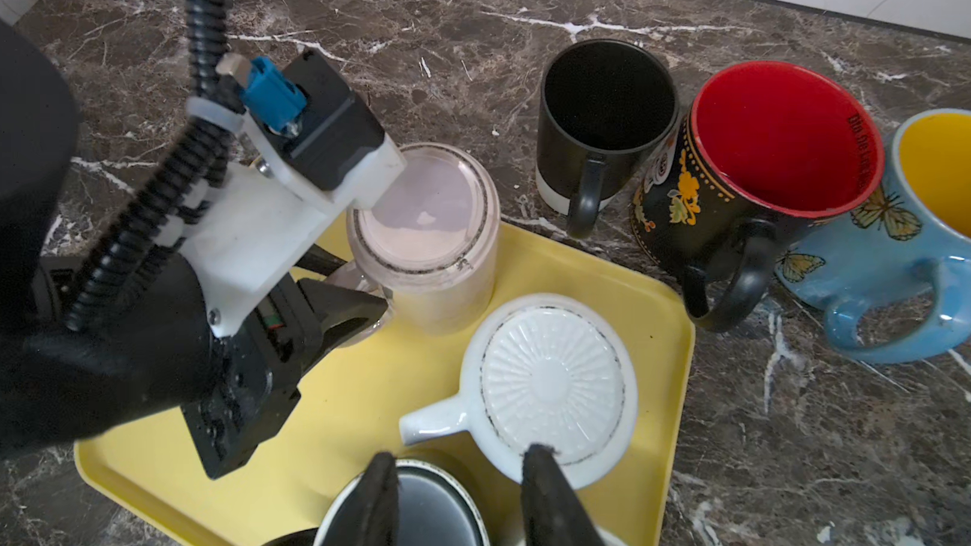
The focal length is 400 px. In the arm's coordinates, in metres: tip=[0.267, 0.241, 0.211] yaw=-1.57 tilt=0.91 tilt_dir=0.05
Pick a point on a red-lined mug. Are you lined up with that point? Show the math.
Red-lined mug: at (771, 161)
Where the gripper would land if it went straight down: (474, 451)
Offset right in the picture ≈ 0.222 m
Offset up in the picture ≈ 0.177 m
Picture right, in the arm's axes = (cos(yaw), sin(yaw)) = (cos(-1.57), sin(-1.57)) = (0.001, -1.000)
Picture up, in the arm's axes = (-sin(yaw), cos(yaw)) = (1.000, 0.001)
Move = offset right × picture right + offset up × picture up = 0.222 × (0.001, -1.000) + 0.177 × (1.000, 0.001) = (0.177, -0.222) m
Goal = tip + move = (0.267, 0.241) + (0.177, -0.222) = (0.444, 0.019) m
Distance to move = √(0.177² + (-0.222)²) = 0.284 m
Lined up (within 0.02 m)? 0.284 ≥ 0.02, so no
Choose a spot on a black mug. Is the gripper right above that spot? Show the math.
Black mug: at (607, 106)
Where the gripper would land if it went straight down: (474, 451)
Offset right in the picture ≈ 0.109 m
Offset up in the picture ≈ 0.223 m
Picture right, in the arm's axes = (cos(yaw), sin(yaw)) = (cos(-1.57), sin(-1.57)) = (0.001, -1.000)
Picture up, in the arm's axes = (-sin(yaw), cos(yaw)) = (1.000, 0.001)
Move = offset right × picture right + offset up × picture up = 0.109 × (0.001, -1.000) + 0.223 × (1.000, 0.001) = (0.223, -0.109) m
Goal = tip + move = (0.267, 0.241) + (0.223, -0.109) = (0.490, 0.132) m
Distance to move = √(0.223² + (-0.109)²) = 0.248 m
Lined up (within 0.02 m)? 0.248 ≥ 0.02, so no
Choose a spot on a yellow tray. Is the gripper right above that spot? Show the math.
Yellow tray: at (387, 376)
Where the gripper would land if it went straight down: (474, 451)
Offset right in the picture ≈ -0.062 m
Offset up in the picture ≈ 0.047 m
Picture right, in the arm's axes = (cos(yaw), sin(yaw)) = (cos(-1.57), sin(-1.57)) = (0.001, -1.000)
Picture up, in the arm's axes = (-sin(yaw), cos(yaw)) = (1.000, 0.001)
Move = offset right × picture right + offset up × picture up = -0.062 × (0.001, -1.000) + 0.047 × (1.000, 0.001) = (0.047, 0.062) m
Goal = tip + move = (0.267, 0.241) + (0.047, 0.062) = (0.314, 0.303) m
Distance to move = √(0.047² + 0.062²) = 0.078 m
Lined up (within 0.02 m)? 0.078 ≥ 0.02, so no
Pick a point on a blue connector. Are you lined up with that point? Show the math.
Blue connector: at (272, 96)
Where the gripper would land if it went straight down: (474, 451)
Offset right in the picture ≈ -0.054 m
Offset up in the picture ≈ 0.093 m
Picture right, in the arm's axes = (cos(yaw), sin(yaw)) = (cos(-1.57), sin(-1.57)) = (0.001, -1.000)
Picture up, in the arm's axes = (-sin(yaw), cos(yaw)) = (1.000, 0.001)
Move = offset right × picture right + offset up × picture up = -0.054 × (0.001, -1.000) + 0.093 × (1.000, 0.001) = (0.093, 0.054) m
Goal = tip + move = (0.267, 0.241) + (0.093, 0.054) = (0.360, 0.295) m
Distance to move = √(0.093² + 0.054²) = 0.108 m
Lined up (within 0.02 m)? 0.108 ≥ 0.02, so no
